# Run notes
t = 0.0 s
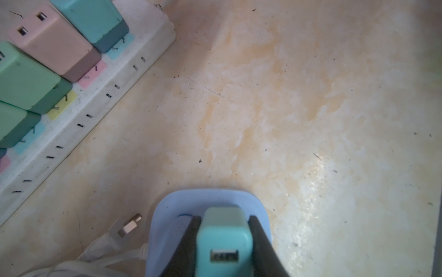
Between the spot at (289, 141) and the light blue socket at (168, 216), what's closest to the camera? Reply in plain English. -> The nearer one is the light blue socket at (168, 216).
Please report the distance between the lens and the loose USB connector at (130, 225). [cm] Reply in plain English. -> Close to 15.6 centimeters.
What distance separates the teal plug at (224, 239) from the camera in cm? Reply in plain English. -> Close to 6.8 centimeters.
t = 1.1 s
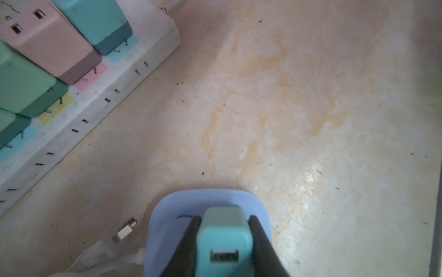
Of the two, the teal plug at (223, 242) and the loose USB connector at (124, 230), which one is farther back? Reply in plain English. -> Farther: the loose USB connector
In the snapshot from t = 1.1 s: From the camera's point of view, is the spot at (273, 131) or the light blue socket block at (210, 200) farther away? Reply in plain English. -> The spot at (273, 131), I'd say.
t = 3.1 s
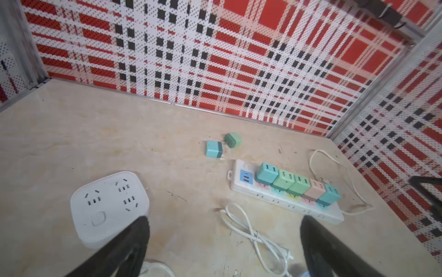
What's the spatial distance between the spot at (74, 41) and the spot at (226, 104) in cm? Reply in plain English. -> About 50.7 centimeters.
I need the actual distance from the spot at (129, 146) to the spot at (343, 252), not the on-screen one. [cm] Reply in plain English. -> Looks like 42.0 centimeters.
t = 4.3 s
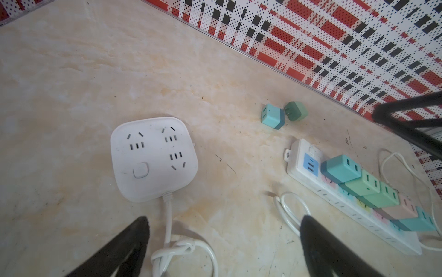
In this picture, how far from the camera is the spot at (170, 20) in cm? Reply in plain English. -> The spot at (170, 20) sits about 39.8 centimeters away.
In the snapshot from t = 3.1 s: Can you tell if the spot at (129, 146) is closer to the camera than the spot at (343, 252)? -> no
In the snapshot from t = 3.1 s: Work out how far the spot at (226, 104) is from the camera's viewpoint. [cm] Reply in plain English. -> 66.8 centimeters, roughly.
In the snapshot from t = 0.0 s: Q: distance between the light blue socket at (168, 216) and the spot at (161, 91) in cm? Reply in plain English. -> It comes to 13.1 centimeters.
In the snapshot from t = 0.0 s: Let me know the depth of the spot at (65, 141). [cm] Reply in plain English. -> That's 16.5 centimeters.
